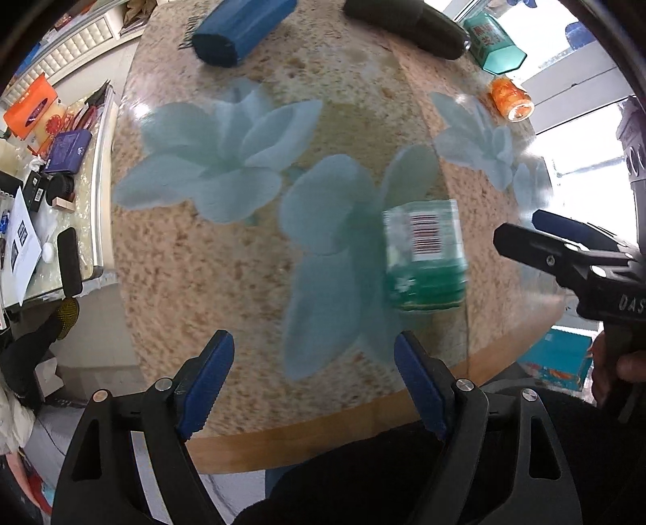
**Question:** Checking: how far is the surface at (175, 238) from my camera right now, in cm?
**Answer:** Approximately 17.6 cm

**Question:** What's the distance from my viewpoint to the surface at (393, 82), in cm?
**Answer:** Approximately 21.7 cm

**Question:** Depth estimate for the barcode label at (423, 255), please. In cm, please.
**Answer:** Approximately 15.7 cm

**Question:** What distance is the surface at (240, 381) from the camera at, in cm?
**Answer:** Approximately 18.7 cm

